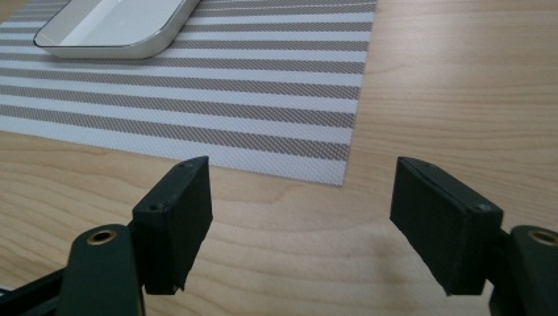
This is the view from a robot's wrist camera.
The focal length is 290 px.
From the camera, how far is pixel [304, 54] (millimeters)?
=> 208
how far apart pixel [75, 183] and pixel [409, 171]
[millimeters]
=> 199
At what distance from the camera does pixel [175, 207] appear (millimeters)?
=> 71
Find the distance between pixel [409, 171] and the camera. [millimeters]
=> 89
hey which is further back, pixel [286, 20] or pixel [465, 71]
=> pixel [286, 20]
